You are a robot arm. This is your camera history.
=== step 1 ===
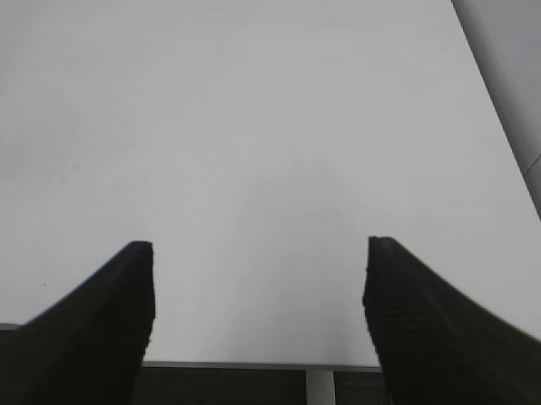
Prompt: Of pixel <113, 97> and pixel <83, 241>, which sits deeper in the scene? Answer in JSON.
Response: {"result": "pixel <113, 97>"}

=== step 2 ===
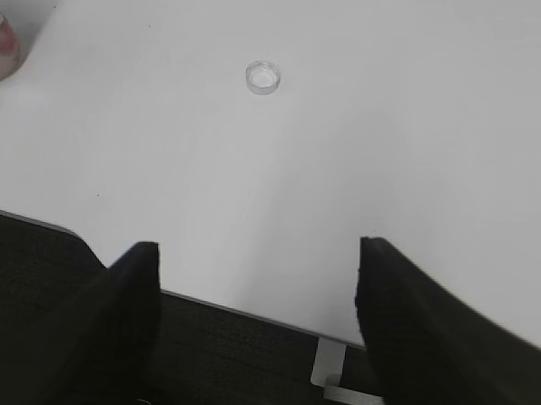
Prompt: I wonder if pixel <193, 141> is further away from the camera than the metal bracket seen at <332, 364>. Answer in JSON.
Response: {"result": false}

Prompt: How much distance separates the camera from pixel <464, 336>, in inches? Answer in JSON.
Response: {"result_in": 3.0}

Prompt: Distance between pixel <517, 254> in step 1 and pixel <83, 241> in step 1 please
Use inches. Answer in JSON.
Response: {"result_in": 15.0}

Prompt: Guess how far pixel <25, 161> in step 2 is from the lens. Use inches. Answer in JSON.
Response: {"result_in": 14.4}

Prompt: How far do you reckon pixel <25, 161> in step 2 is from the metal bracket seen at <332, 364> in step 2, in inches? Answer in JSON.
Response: {"result_in": 35.4}

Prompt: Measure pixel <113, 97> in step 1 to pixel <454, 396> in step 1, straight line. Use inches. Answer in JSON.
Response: {"result_in": 18.7}

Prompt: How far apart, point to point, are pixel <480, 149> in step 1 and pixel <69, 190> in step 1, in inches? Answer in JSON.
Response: {"result_in": 16.2}

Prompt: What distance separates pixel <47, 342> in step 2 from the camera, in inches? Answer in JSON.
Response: {"result_in": 2.9}

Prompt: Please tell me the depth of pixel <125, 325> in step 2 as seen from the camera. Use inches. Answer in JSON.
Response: {"result_in": 3.7}

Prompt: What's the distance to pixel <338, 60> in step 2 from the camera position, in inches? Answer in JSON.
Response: {"result_in": 16.6}

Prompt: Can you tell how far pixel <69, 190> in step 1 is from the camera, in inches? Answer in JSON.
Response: {"result_in": 16.2}

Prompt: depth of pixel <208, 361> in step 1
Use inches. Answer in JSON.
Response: {"result_in": 13.3}

